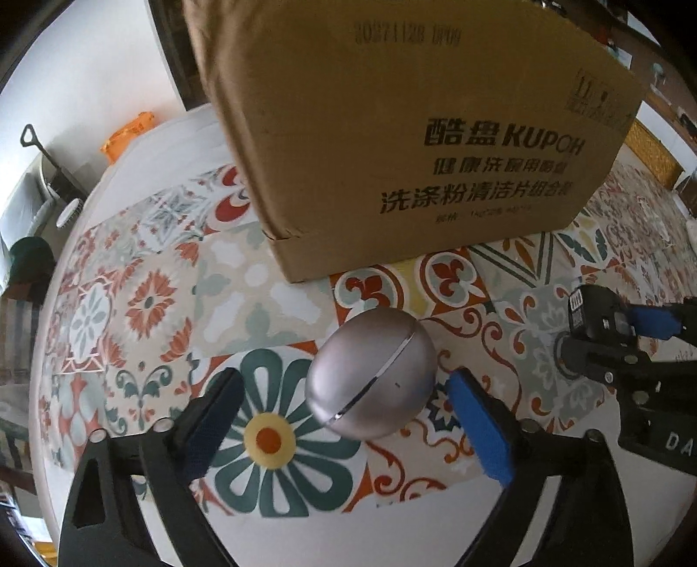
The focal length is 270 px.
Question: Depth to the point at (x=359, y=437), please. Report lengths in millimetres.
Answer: 99

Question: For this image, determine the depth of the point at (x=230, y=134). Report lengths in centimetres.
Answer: 6.7

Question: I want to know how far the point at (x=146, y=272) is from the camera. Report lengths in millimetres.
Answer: 173

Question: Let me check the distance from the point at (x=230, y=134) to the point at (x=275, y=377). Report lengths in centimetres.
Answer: 11.2

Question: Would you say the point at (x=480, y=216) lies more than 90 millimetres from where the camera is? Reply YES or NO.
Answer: YES

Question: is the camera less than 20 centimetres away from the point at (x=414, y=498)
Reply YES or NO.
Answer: YES

